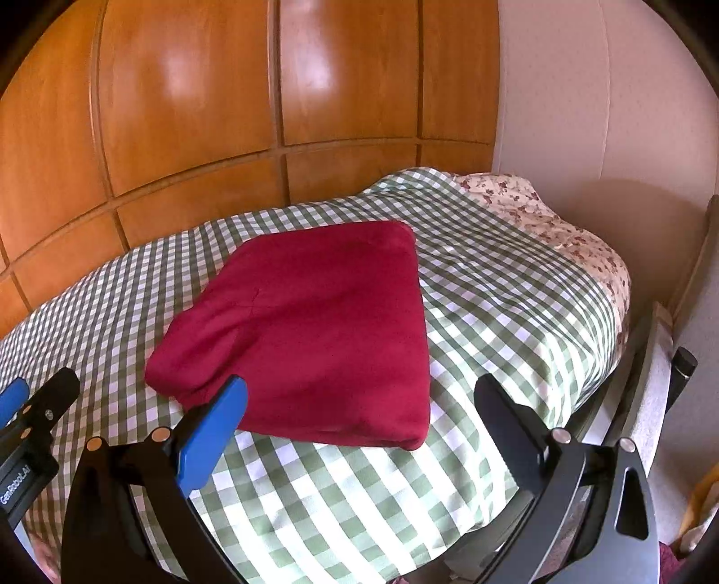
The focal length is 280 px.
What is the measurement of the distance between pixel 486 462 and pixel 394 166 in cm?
75.5

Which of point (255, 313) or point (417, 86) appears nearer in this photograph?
point (255, 313)

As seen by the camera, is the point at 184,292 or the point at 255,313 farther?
the point at 184,292

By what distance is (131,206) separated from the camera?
0.419 m

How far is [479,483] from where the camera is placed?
162 millimetres

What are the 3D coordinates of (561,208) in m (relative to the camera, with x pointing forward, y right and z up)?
(0.777, 0.766, 0.339)

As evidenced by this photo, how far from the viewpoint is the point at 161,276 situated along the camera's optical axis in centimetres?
37.7

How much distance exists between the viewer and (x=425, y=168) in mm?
658

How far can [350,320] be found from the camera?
0.203 meters

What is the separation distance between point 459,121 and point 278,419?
3.281ft

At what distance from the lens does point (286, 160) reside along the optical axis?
0.570 m

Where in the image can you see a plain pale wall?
(584, 90)

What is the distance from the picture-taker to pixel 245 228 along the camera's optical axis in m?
0.488

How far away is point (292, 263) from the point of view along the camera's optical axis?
259mm

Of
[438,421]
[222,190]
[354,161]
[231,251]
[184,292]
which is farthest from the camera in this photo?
[354,161]

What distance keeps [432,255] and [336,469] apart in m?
0.330

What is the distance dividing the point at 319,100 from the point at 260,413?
2.158 feet

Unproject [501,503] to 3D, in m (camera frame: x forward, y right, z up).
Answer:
(0.167, 0.129, -0.182)
